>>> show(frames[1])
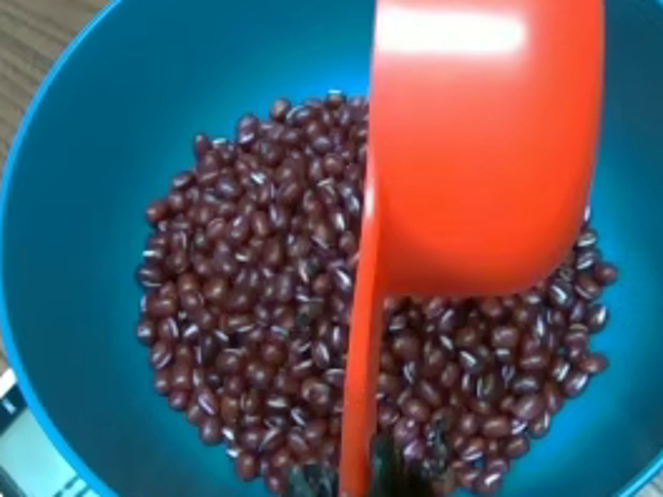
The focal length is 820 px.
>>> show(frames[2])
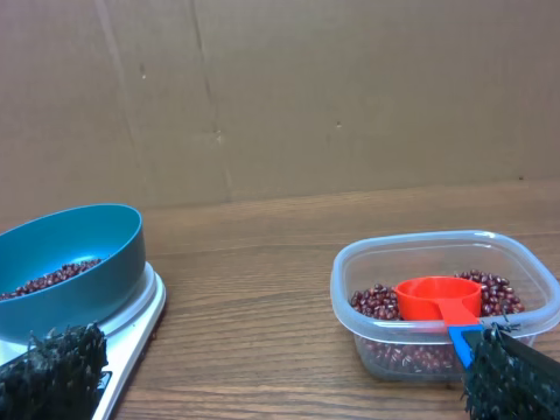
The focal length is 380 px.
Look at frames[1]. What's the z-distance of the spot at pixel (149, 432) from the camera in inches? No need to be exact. I'd estimate 8 inches.
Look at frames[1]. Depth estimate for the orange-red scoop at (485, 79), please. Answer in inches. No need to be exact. Close to 4 inches.
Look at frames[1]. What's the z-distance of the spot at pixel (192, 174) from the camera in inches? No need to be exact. Estimated at 10 inches.
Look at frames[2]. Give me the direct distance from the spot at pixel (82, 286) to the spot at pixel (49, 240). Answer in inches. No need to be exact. It's about 6 inches.
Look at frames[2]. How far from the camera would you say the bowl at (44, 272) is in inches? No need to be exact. Roughly 17 inches from the viewpoint.
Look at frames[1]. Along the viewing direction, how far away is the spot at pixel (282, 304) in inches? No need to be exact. That's 8 inches.
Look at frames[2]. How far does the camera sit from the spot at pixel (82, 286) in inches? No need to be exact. Approximately 12 inches.
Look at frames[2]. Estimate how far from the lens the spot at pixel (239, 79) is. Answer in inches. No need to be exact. I'd say 22 inches.
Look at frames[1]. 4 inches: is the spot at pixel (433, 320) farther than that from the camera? yes
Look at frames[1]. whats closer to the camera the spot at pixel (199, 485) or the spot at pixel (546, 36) It's the spot at pixel (546, 36).
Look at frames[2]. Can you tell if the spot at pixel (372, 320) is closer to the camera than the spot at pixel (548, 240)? yes
